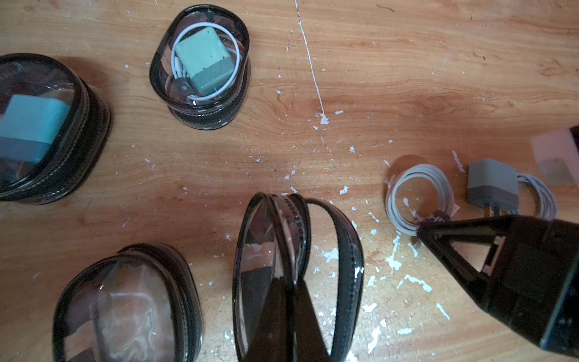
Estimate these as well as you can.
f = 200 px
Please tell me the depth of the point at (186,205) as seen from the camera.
I'd say 18.3 centimeters.

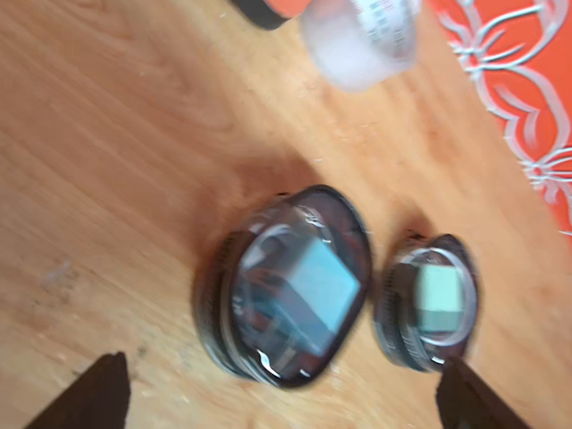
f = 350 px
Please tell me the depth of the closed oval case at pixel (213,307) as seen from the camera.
I'd say 17.2 centimeters.

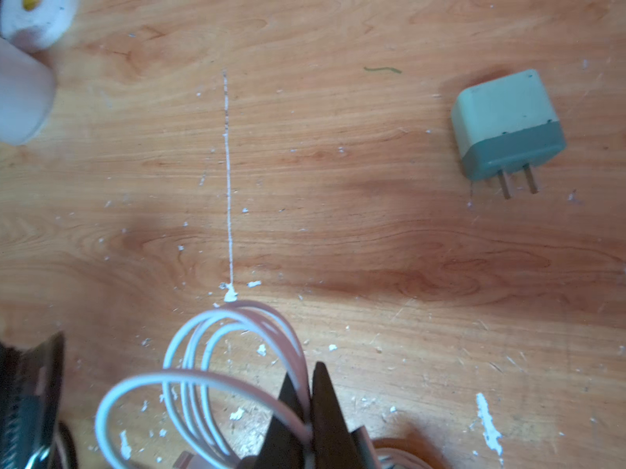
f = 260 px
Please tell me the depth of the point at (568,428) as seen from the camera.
I'd say 13.9 centimeters.

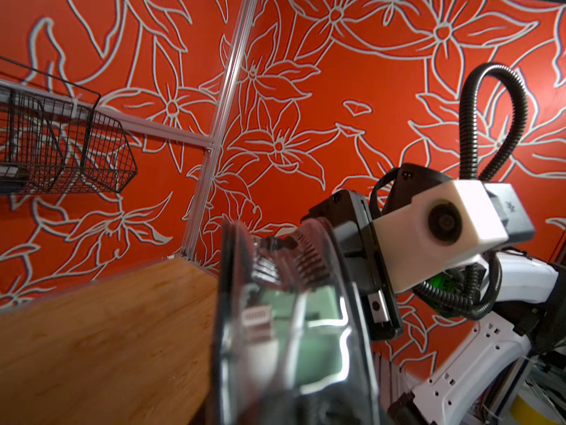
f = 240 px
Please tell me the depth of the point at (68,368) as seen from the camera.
I'd say 43.8 centimeters.

